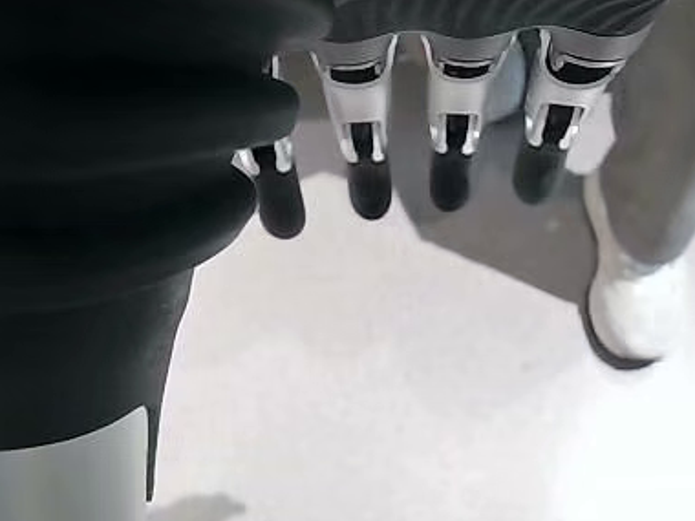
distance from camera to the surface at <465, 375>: 64.3 cm
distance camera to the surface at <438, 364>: 65.6 cm
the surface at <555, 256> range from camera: 68.2 cm
